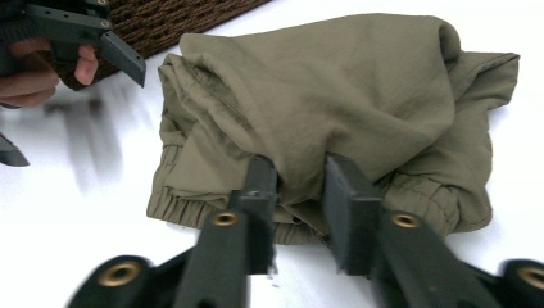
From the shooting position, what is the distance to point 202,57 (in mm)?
166

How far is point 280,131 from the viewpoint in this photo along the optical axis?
0.320 feet

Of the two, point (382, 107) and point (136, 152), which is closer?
point (382, 107)

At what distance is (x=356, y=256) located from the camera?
0.08m

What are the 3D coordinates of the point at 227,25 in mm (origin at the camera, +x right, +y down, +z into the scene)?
(-50, -150, 320)

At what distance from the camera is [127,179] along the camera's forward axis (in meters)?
0.21

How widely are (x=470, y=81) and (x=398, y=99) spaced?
9.3 centimetres

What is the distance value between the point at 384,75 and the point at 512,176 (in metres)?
0.11

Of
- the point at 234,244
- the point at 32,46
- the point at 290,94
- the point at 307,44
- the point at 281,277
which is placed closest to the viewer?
the point at 234,244

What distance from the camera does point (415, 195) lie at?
0.10 meters

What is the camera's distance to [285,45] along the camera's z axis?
18.5 centimetres

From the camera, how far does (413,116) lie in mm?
122

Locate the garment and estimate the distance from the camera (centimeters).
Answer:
[334,102], 9.8 centimeters

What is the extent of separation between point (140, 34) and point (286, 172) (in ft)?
0.89

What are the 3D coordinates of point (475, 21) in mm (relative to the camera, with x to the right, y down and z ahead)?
(184, -121, 249)

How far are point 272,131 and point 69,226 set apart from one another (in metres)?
0.19

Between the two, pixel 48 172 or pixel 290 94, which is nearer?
pixel 290 94

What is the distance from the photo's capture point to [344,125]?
0.10 meters
